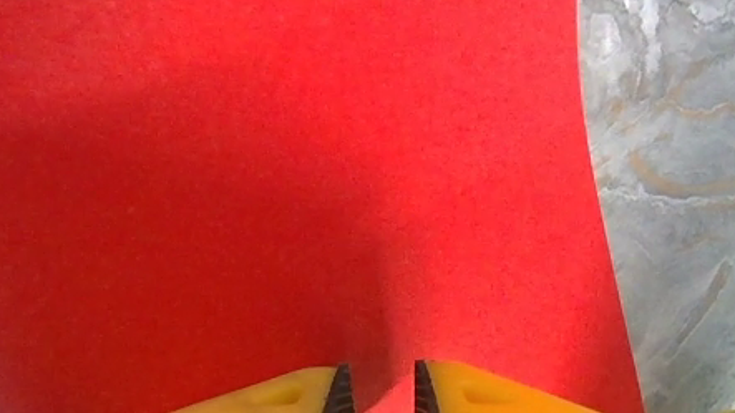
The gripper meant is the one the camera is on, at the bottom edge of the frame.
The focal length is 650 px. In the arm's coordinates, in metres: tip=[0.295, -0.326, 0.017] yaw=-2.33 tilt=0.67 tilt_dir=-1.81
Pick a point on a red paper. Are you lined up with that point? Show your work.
Red paper: pixel (248, 52)
Where the gripper would land if lowered vertically: (363, 385)
Offset right in the picture ≈ -0.018 m
Offset up in the picture ≈ 0.049 m
Picture right, in the arm's axes = (cos(yaw), sin(yaw)) = (cos(-2.33), sin(-2.33)) = (-0.688, -0.725)
Picture up, in the arm's axes = (-sin(yaw), cos(yaw)) = (0.725, -0.688)
Move = offset right · picture right + offset up · picture up = -0.018 · (-0.688, -0.725) + 0.049 · (0.725, -0.688) = (0.048, -0.021) m
Target = tip + move = (0.295, -0.326) + (0.048, -0.021) = (0.343, -0.347) m
Length of the move = √(0.048² + (-0.021)²) = 0.052 m
Lined up (within 0.02 m)? 0.052 ≥ 0.02, so no
